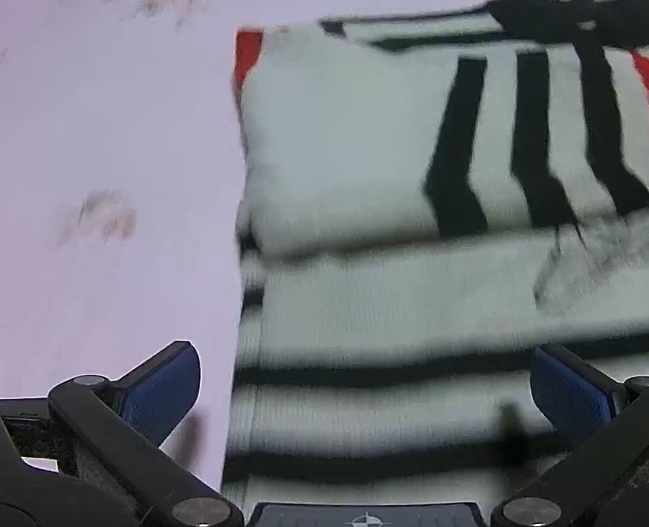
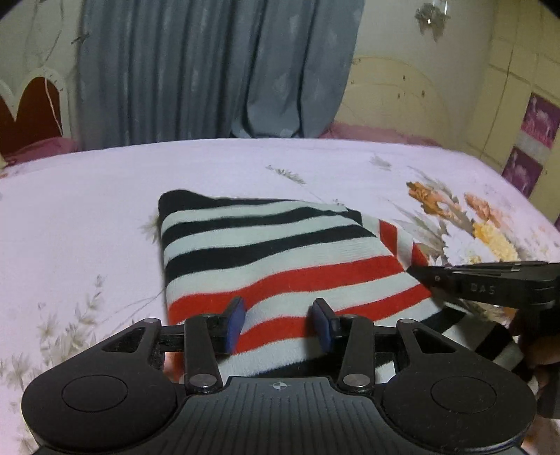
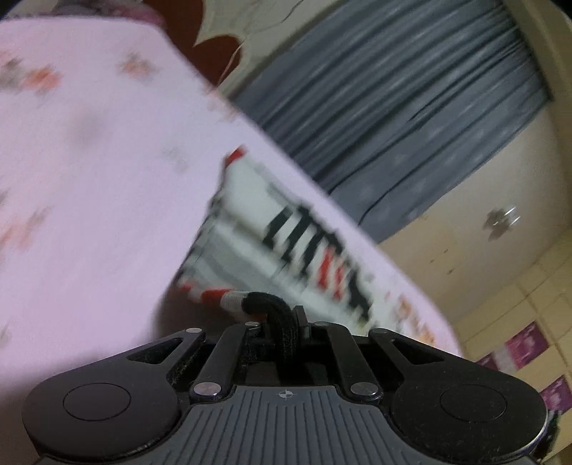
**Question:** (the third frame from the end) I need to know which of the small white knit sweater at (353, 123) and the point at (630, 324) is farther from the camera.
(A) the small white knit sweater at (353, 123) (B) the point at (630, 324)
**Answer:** A

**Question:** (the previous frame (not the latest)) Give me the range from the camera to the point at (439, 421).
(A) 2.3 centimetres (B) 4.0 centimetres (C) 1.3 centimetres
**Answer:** B

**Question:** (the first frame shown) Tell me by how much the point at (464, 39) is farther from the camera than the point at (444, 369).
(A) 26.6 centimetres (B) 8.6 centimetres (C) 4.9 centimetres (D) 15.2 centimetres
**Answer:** D

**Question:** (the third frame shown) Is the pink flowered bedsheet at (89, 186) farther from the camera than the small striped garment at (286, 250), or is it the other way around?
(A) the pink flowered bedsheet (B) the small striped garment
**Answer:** B

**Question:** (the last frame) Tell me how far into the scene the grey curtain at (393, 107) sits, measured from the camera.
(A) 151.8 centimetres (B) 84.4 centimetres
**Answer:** A

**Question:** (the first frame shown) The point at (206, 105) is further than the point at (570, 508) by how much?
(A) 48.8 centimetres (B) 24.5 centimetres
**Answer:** B

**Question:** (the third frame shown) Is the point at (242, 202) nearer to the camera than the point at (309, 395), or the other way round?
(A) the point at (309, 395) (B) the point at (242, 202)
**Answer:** A

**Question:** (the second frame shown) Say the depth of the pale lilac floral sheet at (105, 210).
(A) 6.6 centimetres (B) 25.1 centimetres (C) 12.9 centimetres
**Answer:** B

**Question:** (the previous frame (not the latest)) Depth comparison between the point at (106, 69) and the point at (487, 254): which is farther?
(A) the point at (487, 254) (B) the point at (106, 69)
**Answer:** B

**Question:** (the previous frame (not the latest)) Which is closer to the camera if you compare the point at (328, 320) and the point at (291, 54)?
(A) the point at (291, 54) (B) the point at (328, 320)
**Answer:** B

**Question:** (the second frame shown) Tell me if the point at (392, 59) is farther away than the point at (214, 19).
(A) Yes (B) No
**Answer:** A

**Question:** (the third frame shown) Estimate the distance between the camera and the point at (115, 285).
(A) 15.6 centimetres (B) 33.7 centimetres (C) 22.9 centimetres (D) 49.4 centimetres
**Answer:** A

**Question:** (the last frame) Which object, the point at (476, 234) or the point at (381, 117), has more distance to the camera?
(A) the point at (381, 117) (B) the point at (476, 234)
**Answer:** B

